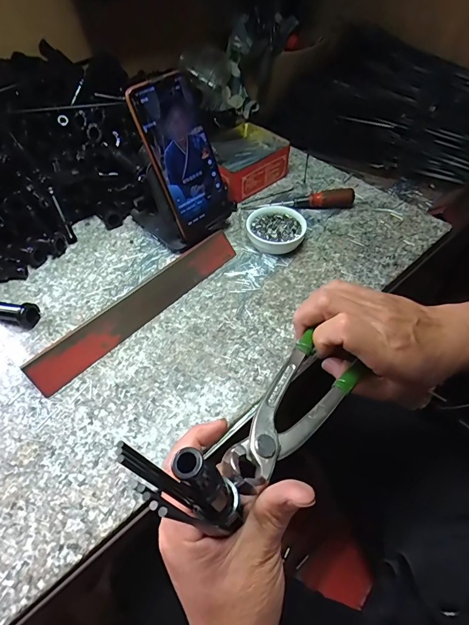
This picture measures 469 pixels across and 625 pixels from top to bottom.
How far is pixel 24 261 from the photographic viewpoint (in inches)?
17.36

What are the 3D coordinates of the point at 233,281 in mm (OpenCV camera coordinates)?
(-2, -36, 428)

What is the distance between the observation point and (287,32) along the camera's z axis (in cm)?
67.3

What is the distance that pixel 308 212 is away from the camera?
1.670 ft

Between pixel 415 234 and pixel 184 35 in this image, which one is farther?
pixel 184 35

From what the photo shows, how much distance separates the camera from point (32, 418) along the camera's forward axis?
325 millimetres

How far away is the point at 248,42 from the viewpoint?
0.681 m

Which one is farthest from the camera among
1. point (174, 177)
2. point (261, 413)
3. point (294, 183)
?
point (294, 183)

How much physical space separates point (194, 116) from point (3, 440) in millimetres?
374

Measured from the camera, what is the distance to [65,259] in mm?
456

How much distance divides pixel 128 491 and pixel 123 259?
27.2cm

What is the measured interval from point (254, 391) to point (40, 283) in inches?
11.21

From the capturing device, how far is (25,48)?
55.1cm

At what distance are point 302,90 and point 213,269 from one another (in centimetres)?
42.5

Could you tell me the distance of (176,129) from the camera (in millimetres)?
402

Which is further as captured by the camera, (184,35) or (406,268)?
(184,35)

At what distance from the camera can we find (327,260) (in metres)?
0.451

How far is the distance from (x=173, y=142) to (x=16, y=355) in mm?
279

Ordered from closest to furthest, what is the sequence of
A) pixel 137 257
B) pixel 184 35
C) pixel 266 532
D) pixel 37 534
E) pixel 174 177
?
pixel 266 532 → pixel 37 534 → pixel 174 177 → pixel 137 257 → pixel 184 35

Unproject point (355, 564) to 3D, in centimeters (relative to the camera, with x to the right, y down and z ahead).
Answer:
(16.1, 33.6, 48.4)

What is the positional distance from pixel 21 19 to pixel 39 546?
26.43 inches

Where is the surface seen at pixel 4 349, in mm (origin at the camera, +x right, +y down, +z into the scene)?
(-235, 38, 372)

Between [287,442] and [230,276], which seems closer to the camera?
[287,442]
